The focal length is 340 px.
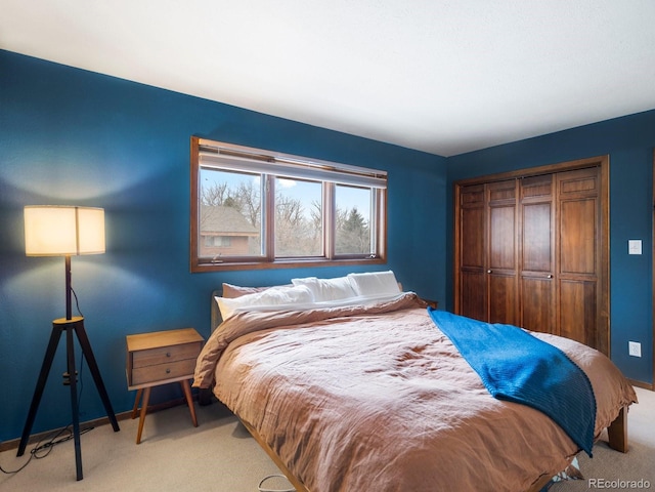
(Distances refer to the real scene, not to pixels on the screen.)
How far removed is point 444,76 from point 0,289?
3.18m

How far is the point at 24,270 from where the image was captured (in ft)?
7.07

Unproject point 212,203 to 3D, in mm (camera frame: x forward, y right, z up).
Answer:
(2943, -988, 364)

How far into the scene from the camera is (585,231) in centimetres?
341

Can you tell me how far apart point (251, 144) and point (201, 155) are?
46 centimetres

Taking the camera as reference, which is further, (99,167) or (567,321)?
(567,321)

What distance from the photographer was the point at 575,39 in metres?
1.95

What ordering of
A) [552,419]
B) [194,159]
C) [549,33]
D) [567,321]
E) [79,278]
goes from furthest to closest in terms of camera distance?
[567,321] > [194,159] > [79,278] > [549,33] > [552,419]

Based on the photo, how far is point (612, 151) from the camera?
10.5ft

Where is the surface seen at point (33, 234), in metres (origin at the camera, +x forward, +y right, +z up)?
(1.86, -1.60, 0.06)

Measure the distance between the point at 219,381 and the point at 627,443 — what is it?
250 cm

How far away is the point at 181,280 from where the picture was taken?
2688 millimetres

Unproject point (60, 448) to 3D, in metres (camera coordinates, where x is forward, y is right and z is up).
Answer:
(2.08, -1.62, -1.23)

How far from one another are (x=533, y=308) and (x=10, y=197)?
4665mm

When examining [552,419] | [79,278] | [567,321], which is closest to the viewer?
[552,419]

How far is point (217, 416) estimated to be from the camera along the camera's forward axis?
97.6 inches

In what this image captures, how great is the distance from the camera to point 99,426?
7.67ft

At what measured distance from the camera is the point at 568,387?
1545 millimetres

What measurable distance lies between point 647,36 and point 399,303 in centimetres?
232

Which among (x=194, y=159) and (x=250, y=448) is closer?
(x=250, y=448)

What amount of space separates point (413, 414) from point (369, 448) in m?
0.20

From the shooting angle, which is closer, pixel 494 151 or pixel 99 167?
pixel 99 167

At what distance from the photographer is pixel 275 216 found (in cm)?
325
